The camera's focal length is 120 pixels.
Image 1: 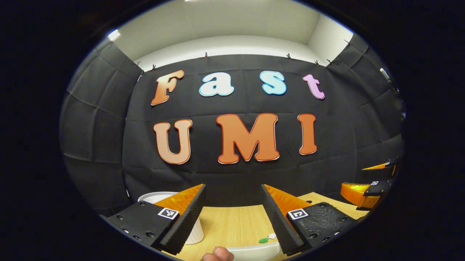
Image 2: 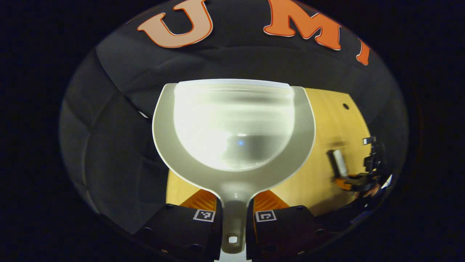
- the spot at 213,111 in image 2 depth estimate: 15cm
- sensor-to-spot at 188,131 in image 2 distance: 15cm
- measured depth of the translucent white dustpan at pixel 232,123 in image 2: 15cm
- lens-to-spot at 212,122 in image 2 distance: 15cm
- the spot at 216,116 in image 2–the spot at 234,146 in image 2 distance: 5cm
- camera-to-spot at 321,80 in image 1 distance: 55cm
